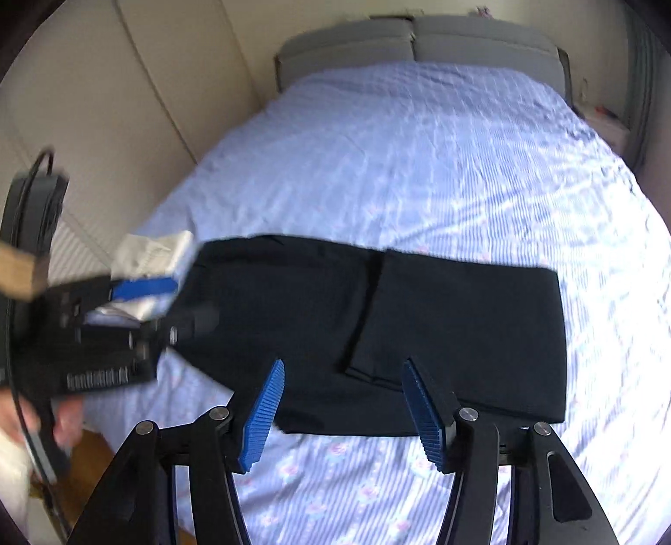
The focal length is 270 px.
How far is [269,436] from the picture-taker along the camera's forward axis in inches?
12.23

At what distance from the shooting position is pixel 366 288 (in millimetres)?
402

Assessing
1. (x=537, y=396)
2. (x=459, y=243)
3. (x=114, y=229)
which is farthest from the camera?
(x=114, y=229)

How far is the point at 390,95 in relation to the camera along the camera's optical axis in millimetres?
924

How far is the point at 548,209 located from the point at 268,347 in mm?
587

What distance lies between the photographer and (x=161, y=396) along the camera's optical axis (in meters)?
0.396

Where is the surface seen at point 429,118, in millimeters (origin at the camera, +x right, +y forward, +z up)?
(295, 724, 499)

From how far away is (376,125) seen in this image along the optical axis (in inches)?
29.56

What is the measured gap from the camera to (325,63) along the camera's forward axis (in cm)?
126.1

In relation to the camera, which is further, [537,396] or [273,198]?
[273,198]

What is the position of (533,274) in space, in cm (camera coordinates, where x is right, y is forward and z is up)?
(31.7, 34.6, 0.3)

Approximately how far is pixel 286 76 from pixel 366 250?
1640 mm

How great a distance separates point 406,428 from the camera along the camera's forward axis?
0.898ft

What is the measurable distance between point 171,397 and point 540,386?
0.599 m

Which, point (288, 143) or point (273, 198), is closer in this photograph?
point (273, 198)

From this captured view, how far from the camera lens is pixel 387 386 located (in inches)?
12.38

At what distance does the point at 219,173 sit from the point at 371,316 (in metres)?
0.774

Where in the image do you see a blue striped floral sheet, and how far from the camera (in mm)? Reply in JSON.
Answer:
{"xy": [447, 164], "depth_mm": 554}
